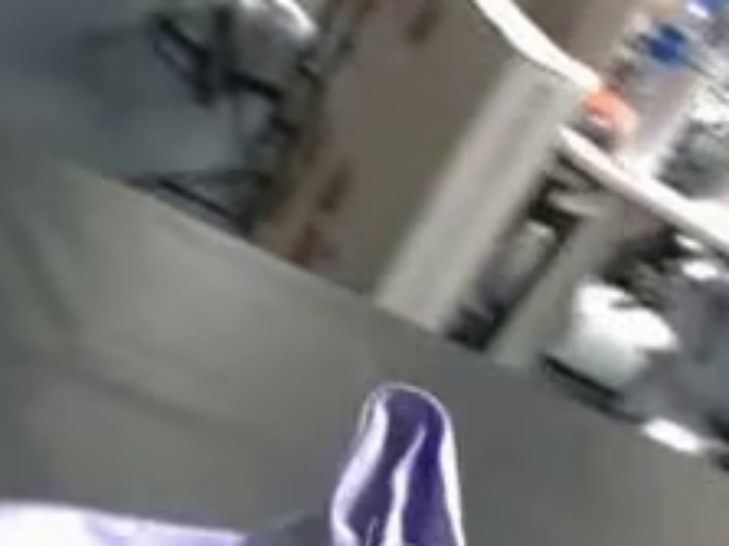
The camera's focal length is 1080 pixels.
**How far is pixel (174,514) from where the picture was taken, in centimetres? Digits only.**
41

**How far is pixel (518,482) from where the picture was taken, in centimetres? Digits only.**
58

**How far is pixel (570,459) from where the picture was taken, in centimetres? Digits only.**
64

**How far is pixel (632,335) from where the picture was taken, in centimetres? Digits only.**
322

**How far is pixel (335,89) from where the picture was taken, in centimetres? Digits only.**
204

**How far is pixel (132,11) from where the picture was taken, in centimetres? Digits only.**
386

